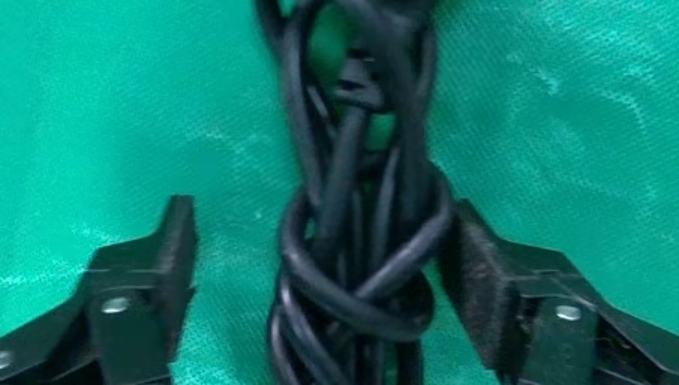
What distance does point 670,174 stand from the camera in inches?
6.59

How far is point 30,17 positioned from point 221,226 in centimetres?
7.2

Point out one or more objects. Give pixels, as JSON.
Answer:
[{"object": "data cable", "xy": [355, 276]}]

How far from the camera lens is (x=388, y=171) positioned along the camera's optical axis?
14.9 cm

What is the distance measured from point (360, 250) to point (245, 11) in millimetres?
65

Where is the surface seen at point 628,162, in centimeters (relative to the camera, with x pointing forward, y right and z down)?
(16.8, 7.1, -0.7)

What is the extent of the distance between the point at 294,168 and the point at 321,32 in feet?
0.111

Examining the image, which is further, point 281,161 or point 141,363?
point 281,161

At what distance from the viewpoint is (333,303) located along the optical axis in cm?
14.1

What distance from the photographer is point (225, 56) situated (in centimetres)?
16.0

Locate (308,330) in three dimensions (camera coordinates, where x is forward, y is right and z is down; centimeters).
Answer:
(14.4, -0.7, 3.1)

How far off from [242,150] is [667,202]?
0.106 meters

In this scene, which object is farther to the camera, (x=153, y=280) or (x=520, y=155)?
(x=520, y=155)

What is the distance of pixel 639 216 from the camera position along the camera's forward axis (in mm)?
169

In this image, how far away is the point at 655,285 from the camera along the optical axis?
0.562 feet

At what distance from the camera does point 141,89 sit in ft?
0.529

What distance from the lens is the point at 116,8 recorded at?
15.9 centimetres
